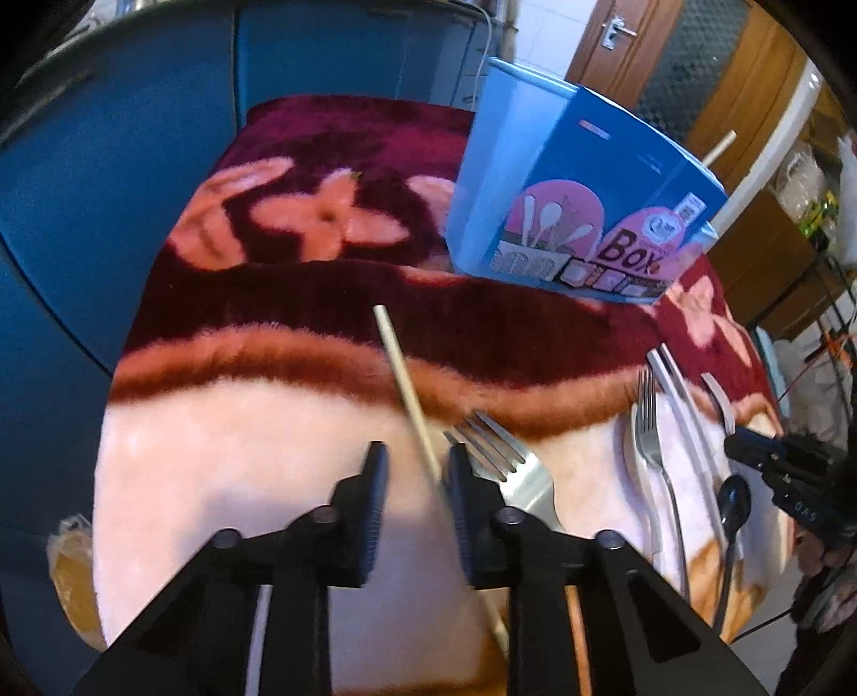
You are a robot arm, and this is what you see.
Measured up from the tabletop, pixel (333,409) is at 0.0 inches.
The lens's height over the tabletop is 5.0 inches.
